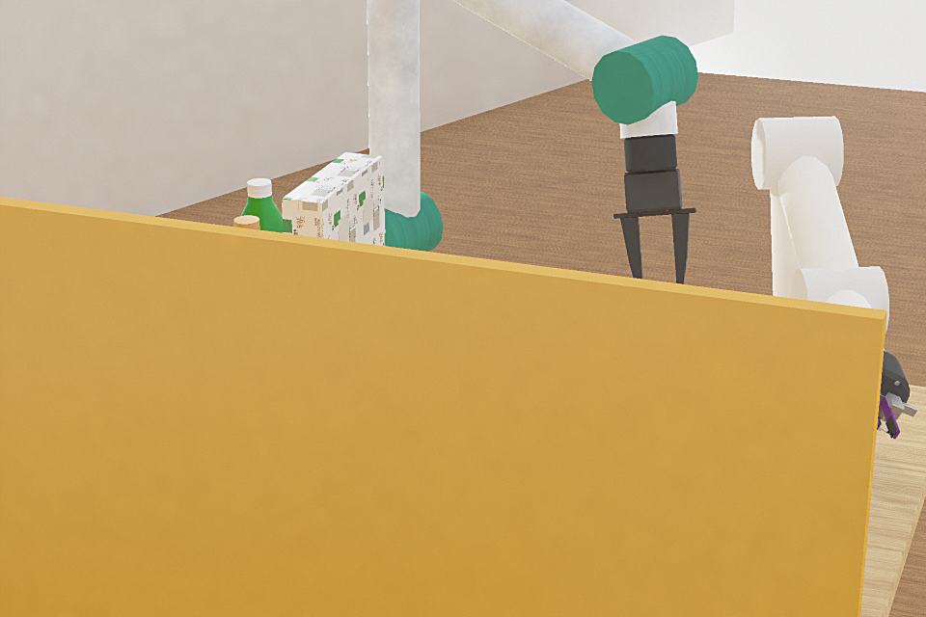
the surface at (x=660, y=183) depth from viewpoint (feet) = 7.3
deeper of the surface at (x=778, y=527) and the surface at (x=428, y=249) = surface at (x=428, y=249)
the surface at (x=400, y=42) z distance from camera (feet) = 7.8
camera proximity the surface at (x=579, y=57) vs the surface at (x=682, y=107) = surface at (x=579, y=57)
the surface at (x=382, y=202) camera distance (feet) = 7.6
